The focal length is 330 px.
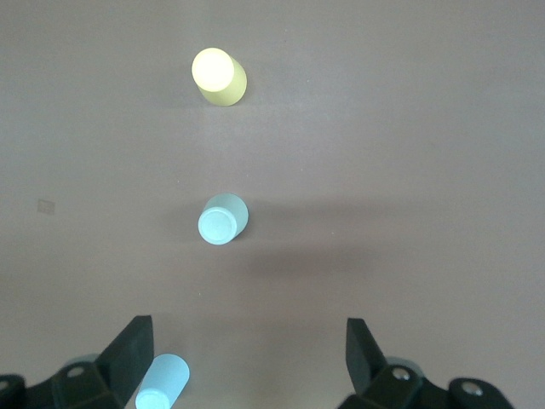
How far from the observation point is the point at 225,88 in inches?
17.59

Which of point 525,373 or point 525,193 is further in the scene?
point 525,373

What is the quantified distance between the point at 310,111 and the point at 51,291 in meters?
0.557

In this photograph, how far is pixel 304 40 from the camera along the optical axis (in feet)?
1.663

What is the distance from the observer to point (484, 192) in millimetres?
538

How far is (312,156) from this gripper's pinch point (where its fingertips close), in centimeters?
40.5

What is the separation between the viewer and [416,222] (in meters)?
0.550

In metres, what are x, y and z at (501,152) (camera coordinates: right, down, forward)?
(0.366, -0.085, 0.527)

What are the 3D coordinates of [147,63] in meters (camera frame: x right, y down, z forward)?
(-0.201, -0.226, 0.519)

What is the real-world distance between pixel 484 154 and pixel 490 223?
116 millimetres

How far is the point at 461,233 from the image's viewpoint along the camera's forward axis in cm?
55.1

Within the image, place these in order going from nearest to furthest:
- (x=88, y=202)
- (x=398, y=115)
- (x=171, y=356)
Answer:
(x=398, y=115), (x=88, y=202), (x=171, y=356)

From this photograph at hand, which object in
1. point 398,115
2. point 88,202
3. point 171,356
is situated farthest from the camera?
point 171,356

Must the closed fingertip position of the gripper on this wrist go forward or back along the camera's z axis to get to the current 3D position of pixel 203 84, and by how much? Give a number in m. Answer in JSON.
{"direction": "forward", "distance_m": 0.280}

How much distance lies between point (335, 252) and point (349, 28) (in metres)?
0.357

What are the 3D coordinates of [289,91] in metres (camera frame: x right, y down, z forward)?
(0.023, -0.181, 0.521)

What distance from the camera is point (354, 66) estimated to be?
511mm

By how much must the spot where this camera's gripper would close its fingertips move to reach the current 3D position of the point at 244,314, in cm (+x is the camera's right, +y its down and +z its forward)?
(-4.2, 13.5, 42.3)

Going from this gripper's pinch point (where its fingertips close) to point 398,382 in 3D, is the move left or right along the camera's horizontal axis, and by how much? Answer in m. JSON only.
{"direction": "right", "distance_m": 0.049}

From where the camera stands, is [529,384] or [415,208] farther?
[529,384]

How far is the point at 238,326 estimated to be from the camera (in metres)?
0.591

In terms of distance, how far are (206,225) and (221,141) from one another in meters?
0.147

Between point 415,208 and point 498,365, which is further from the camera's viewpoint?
point 498,365

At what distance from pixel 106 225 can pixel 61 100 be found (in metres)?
0.215

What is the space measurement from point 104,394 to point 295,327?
1.713 ft

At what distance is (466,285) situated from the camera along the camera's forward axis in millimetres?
566

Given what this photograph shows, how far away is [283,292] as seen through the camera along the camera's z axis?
57.8 cm
